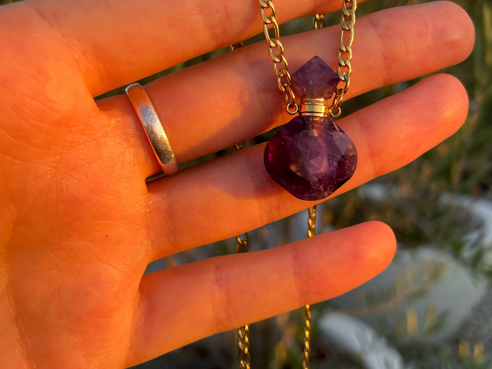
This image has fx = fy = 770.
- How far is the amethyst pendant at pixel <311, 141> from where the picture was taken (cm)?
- 16.5 cm
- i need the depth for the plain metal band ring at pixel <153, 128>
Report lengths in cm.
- 16.7 cm
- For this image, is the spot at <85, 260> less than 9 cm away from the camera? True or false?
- false
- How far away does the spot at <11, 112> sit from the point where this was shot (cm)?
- 15.5 cm
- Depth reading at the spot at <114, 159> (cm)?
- 16.6 cm
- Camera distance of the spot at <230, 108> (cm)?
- 17.3 cm
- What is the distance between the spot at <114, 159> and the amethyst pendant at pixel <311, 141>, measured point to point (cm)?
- 4.3 cm
